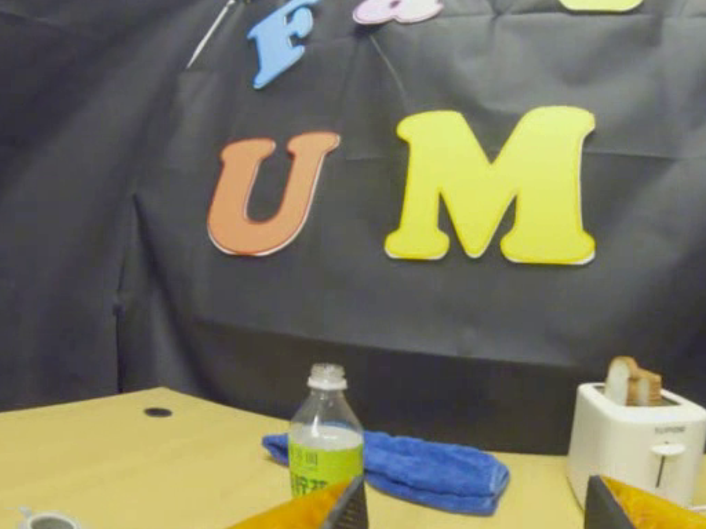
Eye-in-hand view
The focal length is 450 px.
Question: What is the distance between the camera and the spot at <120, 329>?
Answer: 114.2cm

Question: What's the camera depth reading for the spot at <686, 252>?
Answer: 51.1cm

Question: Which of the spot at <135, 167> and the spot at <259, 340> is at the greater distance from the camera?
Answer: the spot at <135, 167>

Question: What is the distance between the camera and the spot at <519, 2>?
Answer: 78.7cm

